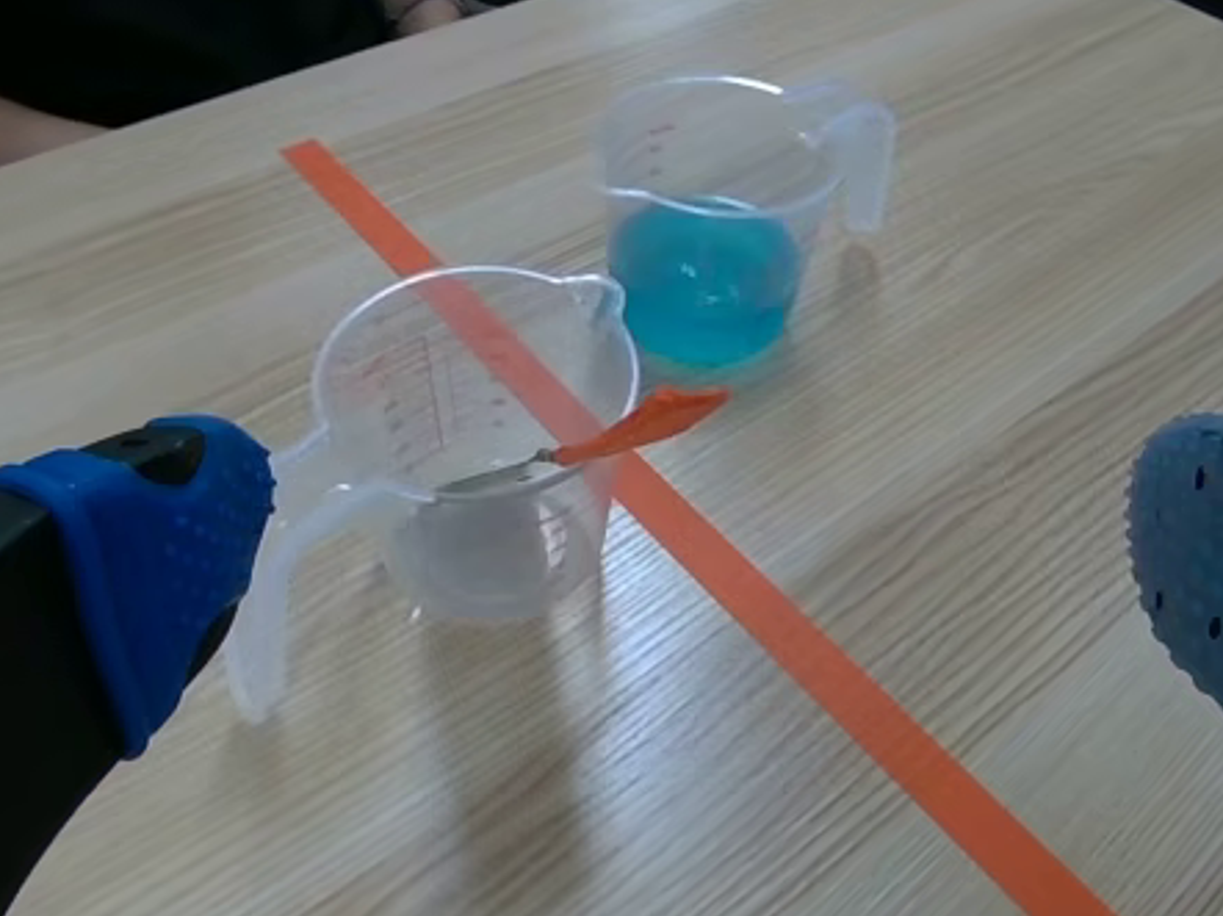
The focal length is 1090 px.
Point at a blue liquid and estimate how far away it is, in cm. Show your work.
Location: (706, 283)
Edges: (614, 279), (793, 298)
Size in the image = √((793 − 614)² + (298 − 279)²) = 180 px
Real size ≈ 7.0 cm
Distance from the camera = focal length × real size ÷ size in the image = 1090 × 7.0 ÷ 180 = 42.4 cm
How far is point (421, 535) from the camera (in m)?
0.31
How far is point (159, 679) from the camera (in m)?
0.10
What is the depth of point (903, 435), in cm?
42.5
